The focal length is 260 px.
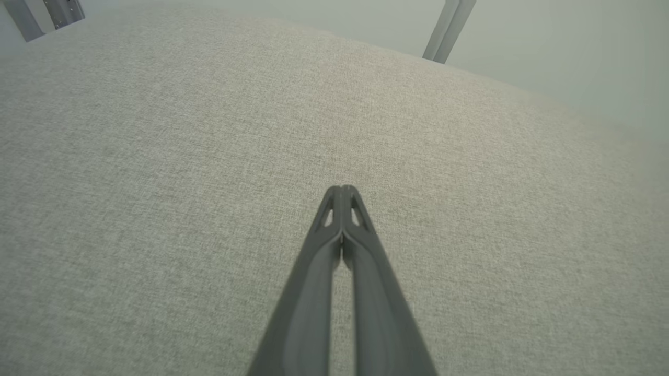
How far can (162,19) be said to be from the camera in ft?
0.992

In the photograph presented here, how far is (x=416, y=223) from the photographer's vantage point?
0.168 meters

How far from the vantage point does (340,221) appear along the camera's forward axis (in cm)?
8.1

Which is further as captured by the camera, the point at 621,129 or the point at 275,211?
the point at 621,129

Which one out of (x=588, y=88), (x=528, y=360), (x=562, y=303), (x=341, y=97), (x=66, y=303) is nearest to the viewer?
(x=66, y=303)

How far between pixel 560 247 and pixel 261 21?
413mm

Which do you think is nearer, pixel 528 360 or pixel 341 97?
pixel 528 360

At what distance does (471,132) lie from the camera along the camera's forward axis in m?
0.247

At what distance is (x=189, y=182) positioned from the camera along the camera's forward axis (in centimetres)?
15.4

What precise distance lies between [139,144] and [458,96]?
31.2 cm

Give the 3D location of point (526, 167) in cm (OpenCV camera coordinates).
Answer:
(17.2, -0.9, 22.7)

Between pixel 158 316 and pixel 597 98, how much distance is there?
1059 mm

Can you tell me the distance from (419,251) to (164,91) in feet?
0.744

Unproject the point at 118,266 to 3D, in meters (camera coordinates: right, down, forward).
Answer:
(-0.107, 0.044, 0.121)

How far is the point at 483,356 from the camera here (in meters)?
0.130

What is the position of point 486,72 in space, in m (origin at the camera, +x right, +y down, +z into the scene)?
(0.419, -0.292, 0.698)

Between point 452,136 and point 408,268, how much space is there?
14.2 centimetres

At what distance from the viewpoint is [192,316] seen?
117mm

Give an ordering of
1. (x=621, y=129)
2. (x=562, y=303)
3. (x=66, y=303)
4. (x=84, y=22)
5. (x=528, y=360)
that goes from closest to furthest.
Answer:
(x=66, y=303) → (x=528, y=360) → (x=562, y=303) → (x=84, y=22) → (x=621, y=129)

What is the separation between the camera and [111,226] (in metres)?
0.130

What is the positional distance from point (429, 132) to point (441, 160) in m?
0.035

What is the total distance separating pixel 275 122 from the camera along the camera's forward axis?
0.202 m

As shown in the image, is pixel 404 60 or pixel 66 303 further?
pixel 404 60
